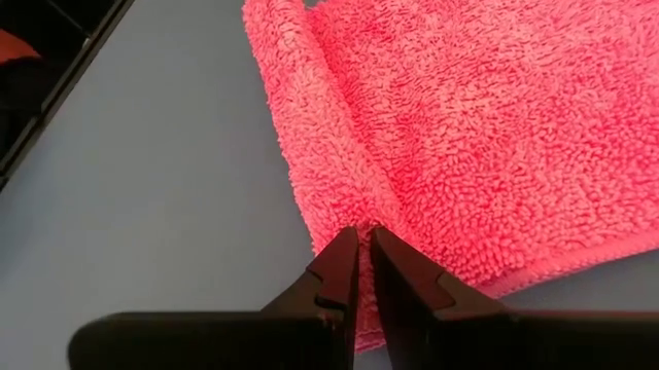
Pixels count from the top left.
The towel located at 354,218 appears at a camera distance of 5 in.
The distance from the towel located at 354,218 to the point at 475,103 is 3 in.
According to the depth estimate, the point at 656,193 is 4 in from the camera.
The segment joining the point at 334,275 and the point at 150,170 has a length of 6 in.
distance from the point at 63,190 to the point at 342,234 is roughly 7 in
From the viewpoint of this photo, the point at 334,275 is 3 in away.
